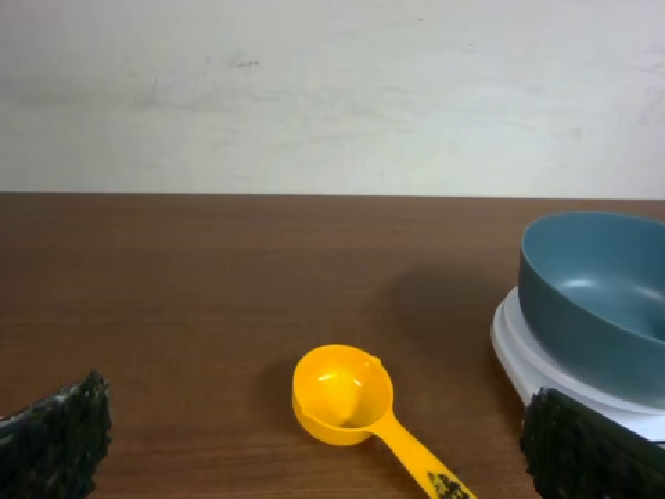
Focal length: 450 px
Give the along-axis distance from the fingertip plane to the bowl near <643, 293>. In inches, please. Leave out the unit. 9.2
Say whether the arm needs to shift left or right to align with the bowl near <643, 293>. right
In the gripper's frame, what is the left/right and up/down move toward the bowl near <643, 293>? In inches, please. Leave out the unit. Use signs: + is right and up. (10.0, -4.5)
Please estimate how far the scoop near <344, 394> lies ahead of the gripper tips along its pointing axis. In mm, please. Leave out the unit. 163
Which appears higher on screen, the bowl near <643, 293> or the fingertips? the bowl near <643, 293>
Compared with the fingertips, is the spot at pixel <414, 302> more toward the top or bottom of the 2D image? top
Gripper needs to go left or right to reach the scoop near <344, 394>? right
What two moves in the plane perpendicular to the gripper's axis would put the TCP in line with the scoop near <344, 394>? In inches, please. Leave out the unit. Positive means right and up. (0.5, -6.0)
